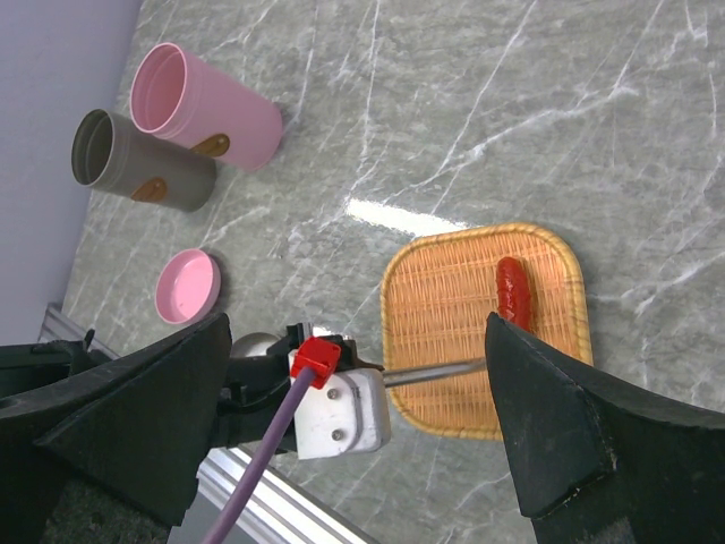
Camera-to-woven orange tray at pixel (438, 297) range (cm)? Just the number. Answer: 46.2
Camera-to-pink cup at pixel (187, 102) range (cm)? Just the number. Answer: 48.8
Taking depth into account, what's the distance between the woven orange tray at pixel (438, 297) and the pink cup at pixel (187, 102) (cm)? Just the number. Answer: 34.7
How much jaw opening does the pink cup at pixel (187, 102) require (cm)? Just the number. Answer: 9.8
